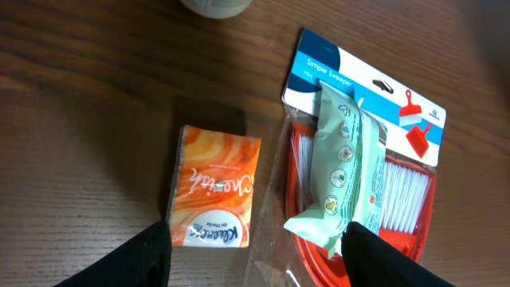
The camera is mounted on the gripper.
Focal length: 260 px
Which way along the image's horizontal axis does the orange tissue pack seen at (x=213, y=187) need to go to meet the pale green soft pack seen at (x=343, y=172)? Reply with left or right.
Answer:
right
Is the 4 centimeters finger gap too small to fit the orange tissue pack seen at (x=213, y=187)? Reply YES or NO.
Answer:
YES
